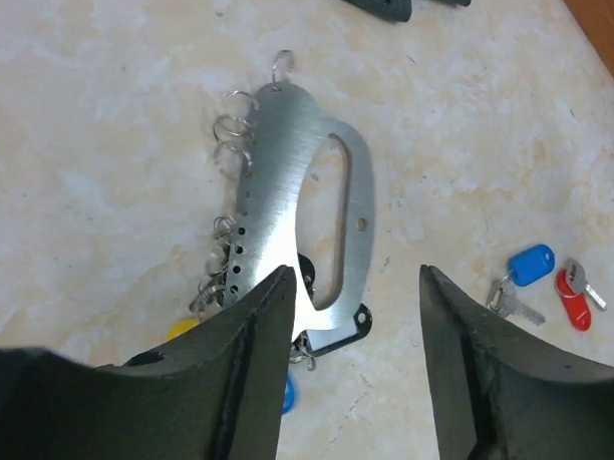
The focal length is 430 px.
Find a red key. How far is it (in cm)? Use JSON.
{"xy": [576, 305], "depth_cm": 32.6}
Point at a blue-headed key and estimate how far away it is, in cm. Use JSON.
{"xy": [532, 264], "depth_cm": 31.0}
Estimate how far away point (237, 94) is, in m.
0.247
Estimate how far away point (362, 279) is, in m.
0.260
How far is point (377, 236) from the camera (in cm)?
27.0
